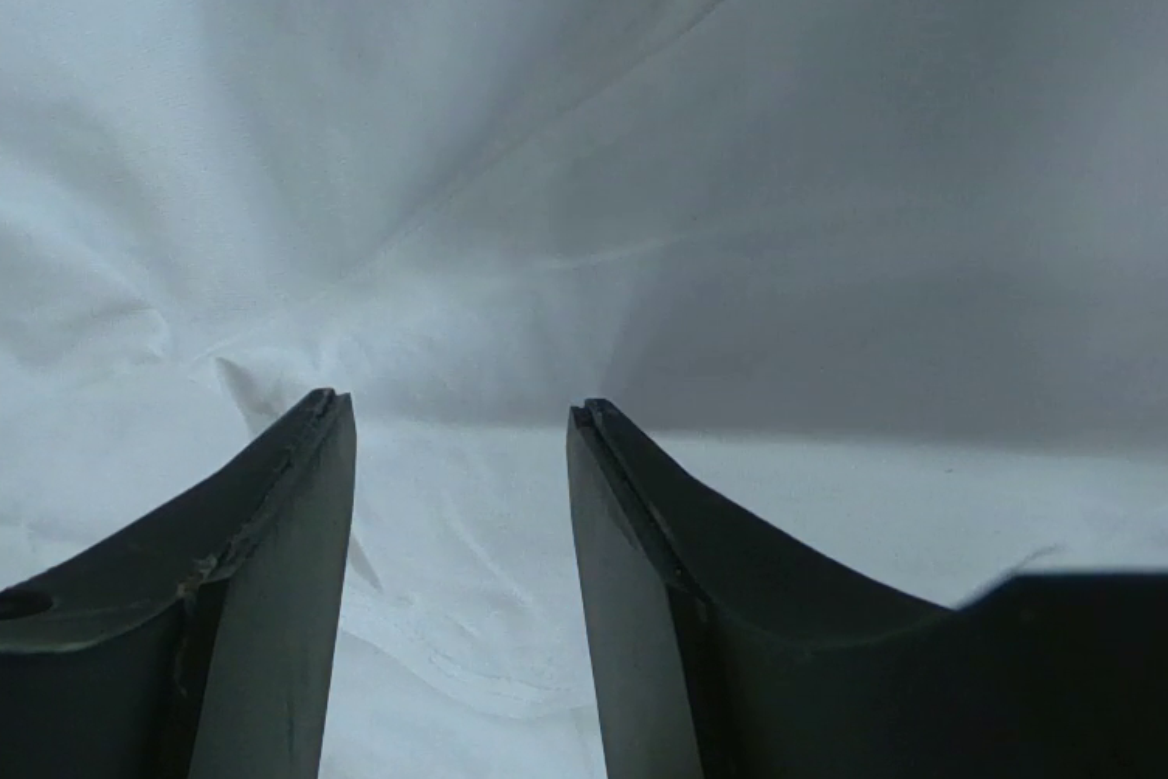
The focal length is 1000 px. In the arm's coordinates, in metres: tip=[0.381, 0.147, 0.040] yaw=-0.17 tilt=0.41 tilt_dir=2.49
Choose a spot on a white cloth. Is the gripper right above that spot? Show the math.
White cloth: at (827, 95)
Where the gripper would land: (508, 308)
Error right in the image ≈ 0.041 m
Error up in the image ≈ 0.048 m
Image right, in the arm's axes = (cos(yaw), sin(yaw)) = (cos(-0.17), sin(-0.17)) = (0.986, -0.169)
Image up, in the arm's axes = (-sin(yaw), cos(yaw)) = (0.169, 0.986)
Move = error right × image right + error up × image up = 0.041 × (0.986, -0.169) + 0.048 × (0.169, 0.986) = (0.049, 0.040) m
Target = tip + move = (0.381, 0.147) + (0.049, 0.040) = (0.430, 0.187) m
Length of the move = √(0.049² + 0.040²) = 0.063 m
Lined up (within 0.02 m)? 0.063 ≥ 0.02, so no
